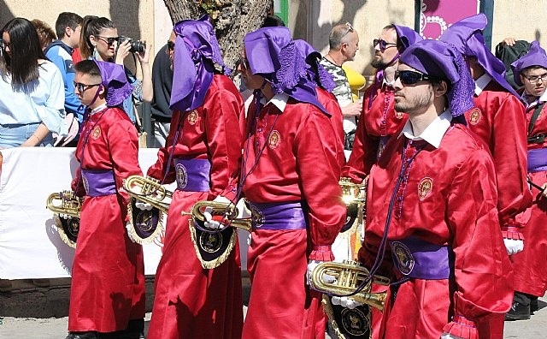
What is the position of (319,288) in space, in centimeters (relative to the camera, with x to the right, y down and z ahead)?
(18, 48, 404)

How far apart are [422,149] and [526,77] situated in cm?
411

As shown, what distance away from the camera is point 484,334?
12.3 ft

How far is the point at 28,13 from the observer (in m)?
10.3

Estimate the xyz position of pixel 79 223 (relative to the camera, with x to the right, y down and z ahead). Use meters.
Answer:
(-1.31, 0.37, 6.84)

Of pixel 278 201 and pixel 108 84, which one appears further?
pixel 108 84

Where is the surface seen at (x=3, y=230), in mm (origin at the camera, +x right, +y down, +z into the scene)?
(-1912, 433, 7188)

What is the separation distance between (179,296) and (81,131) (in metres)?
1.55

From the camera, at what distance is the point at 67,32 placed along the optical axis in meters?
8.62

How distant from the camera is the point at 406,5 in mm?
11961

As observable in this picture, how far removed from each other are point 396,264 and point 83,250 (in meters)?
3.08

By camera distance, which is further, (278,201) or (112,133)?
(112,133)

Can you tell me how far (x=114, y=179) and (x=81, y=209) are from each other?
0.41 meters

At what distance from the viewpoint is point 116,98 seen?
6.45m

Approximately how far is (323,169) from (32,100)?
11.0ft

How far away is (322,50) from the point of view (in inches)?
443

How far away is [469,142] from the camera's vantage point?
3.82 meters

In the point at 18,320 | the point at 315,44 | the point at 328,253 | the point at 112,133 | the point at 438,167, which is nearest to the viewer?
the point at 438,167

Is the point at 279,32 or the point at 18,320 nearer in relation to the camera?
the point at 279,32

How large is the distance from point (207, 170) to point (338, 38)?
286 cm

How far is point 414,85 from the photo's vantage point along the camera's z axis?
3834mm

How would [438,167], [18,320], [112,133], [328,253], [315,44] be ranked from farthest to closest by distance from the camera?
[315,44], [18,320], [112,133], [328,253], [438,167]

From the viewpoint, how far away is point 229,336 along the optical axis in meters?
5.82
